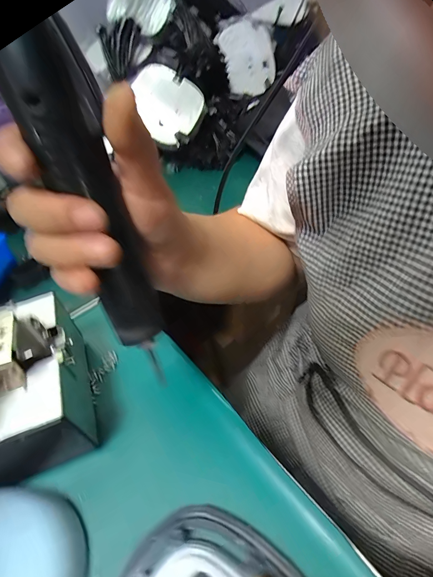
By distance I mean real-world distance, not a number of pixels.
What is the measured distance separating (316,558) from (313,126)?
0.33 meters

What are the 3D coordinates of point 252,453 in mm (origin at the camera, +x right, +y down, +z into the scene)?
(33, 151, 284)

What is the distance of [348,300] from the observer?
0.803 ft

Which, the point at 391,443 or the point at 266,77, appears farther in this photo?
the point at 266,77

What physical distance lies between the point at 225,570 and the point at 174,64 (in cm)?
73.6

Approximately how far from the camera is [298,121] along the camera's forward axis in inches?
10.54

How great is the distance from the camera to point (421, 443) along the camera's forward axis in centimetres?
22.2

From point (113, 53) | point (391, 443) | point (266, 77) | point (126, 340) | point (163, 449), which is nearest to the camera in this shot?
point (126, 340)

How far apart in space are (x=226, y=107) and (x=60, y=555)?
2.257ft

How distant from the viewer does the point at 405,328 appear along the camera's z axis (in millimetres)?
205

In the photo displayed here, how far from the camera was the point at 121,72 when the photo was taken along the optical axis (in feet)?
1.81

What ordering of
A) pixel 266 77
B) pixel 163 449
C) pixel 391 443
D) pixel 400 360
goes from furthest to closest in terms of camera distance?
1. pixel 266 77
2. pixel 163 449
3. pixel 391 443
4. pixel 400 360

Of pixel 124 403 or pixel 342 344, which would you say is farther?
pixel 124 403

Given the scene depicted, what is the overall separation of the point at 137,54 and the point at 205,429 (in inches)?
25.63

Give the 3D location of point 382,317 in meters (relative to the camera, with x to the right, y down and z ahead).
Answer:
(0.116, 0.020, 0.217)

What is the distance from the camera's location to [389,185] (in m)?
0.21

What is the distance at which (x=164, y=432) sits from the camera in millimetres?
288

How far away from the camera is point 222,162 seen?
1.974 feet

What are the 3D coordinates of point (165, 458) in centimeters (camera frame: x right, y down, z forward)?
(-4.5, 15.2, 27.7)

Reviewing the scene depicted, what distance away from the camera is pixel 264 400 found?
47.6cm

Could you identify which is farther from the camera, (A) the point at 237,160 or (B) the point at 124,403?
(A) the point at 237,160

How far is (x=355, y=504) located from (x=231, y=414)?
16.5 cm

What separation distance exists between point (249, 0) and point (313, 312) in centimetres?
68.9
